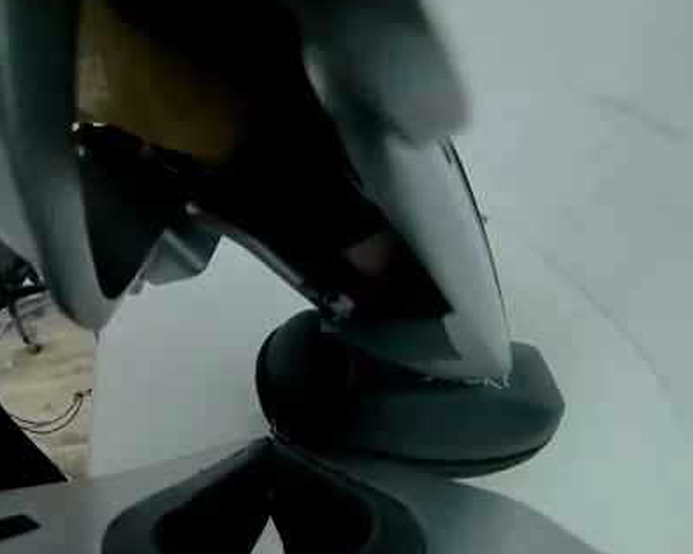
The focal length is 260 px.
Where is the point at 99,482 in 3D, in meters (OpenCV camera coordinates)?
(-0.105, 0.092, 0.063)

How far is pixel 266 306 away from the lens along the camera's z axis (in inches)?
7.41

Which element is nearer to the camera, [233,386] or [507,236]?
[233,386]

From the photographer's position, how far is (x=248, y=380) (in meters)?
0.135

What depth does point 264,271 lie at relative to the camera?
22.1 centimetres

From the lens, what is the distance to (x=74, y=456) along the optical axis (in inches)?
19.02

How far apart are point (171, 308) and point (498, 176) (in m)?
0.581

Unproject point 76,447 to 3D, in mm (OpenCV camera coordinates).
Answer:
(-935, 607, 506)

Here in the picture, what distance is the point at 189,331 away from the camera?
5.84 inches

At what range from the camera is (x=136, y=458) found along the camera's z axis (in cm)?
7.9

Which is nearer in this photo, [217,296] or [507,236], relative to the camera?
[217,296]

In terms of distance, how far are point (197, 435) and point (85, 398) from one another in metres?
1.150

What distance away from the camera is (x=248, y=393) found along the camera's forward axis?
129 mm

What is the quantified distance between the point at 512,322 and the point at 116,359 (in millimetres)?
341

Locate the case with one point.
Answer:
(417, 407)

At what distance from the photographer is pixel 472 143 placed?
53.3 cm

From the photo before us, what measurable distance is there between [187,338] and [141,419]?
0.060 m
